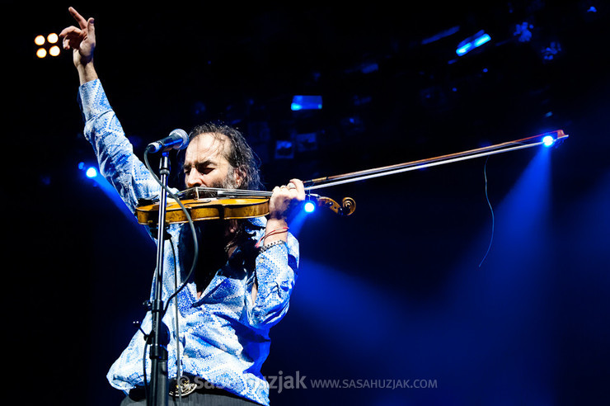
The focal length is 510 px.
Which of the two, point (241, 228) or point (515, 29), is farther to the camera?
point (515, 29)

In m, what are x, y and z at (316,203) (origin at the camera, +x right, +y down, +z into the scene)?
(0.05, 0.00, 2.24)

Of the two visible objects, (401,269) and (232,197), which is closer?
(232,197)

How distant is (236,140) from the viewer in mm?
2559

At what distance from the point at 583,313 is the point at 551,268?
425mm

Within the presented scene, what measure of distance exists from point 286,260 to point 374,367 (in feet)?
9.19

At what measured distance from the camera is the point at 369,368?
14.0ft

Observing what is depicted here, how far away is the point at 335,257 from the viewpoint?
4.52 metres

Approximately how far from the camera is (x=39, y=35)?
3598mm

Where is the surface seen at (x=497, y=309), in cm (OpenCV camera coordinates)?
(163, 90, 427)

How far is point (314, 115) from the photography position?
3.97 metres

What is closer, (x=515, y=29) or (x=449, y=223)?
(x=515, y=29)

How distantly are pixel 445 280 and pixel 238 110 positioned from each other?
2.28m

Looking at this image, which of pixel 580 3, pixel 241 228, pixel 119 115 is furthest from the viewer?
pixel 119 115

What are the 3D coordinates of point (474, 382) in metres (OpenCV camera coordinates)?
(1.40, 1.49, 4.19)

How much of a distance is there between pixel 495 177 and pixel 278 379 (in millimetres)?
2507

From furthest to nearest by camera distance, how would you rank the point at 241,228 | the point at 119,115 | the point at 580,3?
the point at 119,115, the point at 580,3, the point at 241,228

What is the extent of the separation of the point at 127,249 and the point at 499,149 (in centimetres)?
324

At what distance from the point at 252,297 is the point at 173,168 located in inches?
73.4

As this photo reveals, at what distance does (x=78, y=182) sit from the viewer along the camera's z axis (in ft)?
14.0

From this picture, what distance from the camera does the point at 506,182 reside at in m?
4.32

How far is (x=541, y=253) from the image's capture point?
13.9 ft

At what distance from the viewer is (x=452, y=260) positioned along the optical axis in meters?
4.41
